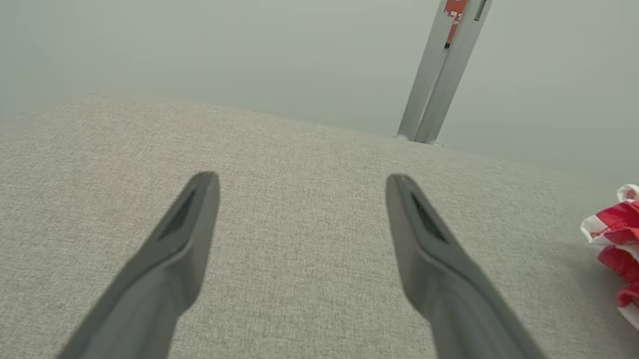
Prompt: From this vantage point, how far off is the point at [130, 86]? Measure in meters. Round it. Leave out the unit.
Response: 0.76

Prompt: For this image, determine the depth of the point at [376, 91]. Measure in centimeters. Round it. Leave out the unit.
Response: 76

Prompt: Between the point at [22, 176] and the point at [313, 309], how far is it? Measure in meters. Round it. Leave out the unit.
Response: 0.24

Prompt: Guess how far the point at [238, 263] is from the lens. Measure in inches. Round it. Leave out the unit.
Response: 10

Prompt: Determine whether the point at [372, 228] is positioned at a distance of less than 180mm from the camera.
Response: nope

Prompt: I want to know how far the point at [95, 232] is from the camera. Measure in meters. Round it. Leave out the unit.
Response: 0.26

